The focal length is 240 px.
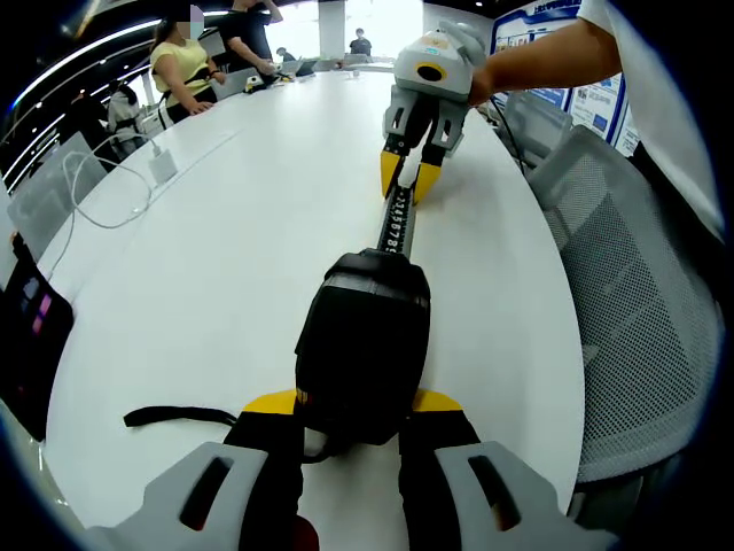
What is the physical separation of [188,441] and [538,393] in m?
0.26

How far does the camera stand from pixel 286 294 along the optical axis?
182 mm

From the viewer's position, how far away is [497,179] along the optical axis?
0.31 metres

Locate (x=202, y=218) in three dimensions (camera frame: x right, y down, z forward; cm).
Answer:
(-18.6, -7.1, 23.9)

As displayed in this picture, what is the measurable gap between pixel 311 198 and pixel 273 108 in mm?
546

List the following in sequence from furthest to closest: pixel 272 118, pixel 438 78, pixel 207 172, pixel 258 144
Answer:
pixel 272 118
pixel 258 144
pixel 207 172
pixel 438 78

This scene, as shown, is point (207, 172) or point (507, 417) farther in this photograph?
point (207, 172)

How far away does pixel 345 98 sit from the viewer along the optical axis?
23.79 inches

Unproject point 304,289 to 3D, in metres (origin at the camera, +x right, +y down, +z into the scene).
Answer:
(-0.042, 0.009, 0.185)

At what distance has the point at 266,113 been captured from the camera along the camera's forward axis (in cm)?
52.4

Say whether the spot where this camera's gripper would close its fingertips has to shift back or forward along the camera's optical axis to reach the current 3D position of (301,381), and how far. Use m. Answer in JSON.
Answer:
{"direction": "back", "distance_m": 0.042}

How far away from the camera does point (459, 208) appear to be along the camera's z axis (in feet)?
0.83

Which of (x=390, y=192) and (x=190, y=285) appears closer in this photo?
(x=190, y=285)

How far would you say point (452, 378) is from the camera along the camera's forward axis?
5.75 inches

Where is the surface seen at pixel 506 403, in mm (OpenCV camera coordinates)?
(105, 89, 132)

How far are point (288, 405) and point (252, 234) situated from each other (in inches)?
7.11

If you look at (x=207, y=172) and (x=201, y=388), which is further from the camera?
(x=207, y=172)

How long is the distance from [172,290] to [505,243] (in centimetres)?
33.7

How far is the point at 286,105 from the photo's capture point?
57.2 centimetres

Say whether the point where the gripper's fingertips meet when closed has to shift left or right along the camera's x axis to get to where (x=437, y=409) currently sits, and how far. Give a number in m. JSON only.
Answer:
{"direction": "right", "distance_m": 0.029}

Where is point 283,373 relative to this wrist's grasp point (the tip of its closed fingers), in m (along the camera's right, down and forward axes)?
(-0.053, 0.004, 0.031)

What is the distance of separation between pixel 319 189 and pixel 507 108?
162.1cm

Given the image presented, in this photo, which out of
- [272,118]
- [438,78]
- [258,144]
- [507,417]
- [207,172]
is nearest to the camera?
[507,417]

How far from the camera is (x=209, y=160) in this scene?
1.132 ft

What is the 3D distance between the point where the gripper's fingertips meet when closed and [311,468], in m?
0.06

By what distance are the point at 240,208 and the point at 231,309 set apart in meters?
0.13

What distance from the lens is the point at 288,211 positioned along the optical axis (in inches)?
9.50
